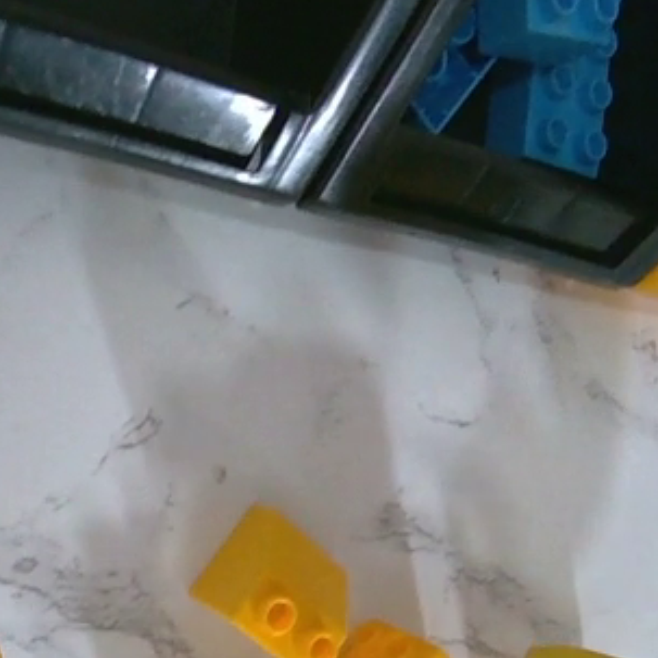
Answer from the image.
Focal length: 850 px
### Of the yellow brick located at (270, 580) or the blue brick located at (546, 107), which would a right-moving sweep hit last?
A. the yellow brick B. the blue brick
B. the blue brick

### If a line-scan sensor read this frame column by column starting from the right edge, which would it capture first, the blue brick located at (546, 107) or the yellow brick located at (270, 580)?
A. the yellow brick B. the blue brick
B. the blue brick

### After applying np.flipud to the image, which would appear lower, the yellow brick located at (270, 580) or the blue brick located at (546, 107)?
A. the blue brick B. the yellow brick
A. the blue brick

